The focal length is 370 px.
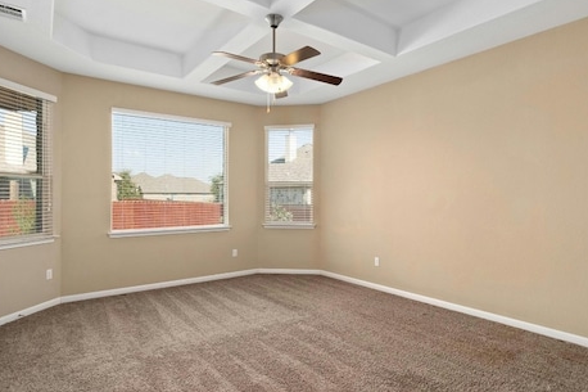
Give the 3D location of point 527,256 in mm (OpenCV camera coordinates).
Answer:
(2291, 595, 3533)

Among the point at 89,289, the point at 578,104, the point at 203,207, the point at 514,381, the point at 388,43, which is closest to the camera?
the point at 514,381

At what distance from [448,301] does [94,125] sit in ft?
15.9

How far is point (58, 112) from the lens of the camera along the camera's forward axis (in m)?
4.59

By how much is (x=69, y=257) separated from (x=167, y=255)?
1.18 metres

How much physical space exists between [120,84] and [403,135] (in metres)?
3.76

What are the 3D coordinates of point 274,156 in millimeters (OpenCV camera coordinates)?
(-322, -652, 6262)

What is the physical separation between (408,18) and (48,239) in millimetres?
4641

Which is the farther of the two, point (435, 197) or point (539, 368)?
point (435, 197)

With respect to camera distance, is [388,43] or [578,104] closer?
[578,104]

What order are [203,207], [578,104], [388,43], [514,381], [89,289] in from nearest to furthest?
[514,381] → [578,104] → [388,43] → [89,289] → [203,207]

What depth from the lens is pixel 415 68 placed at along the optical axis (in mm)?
4510

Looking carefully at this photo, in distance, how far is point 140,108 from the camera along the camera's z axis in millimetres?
5214

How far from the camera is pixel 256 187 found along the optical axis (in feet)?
20.5

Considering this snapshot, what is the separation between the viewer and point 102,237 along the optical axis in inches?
193

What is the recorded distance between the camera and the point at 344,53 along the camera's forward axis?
4.80m

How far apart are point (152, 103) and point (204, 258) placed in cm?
235

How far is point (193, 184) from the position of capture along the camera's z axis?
224 inches

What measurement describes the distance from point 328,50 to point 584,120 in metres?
2.85

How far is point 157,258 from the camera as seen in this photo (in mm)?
5293

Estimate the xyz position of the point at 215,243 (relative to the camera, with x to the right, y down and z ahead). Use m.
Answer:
(-1.22, 0.75, 5.81)

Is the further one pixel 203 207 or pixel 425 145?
pixel 203 207

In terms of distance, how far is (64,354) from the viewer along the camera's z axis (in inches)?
122
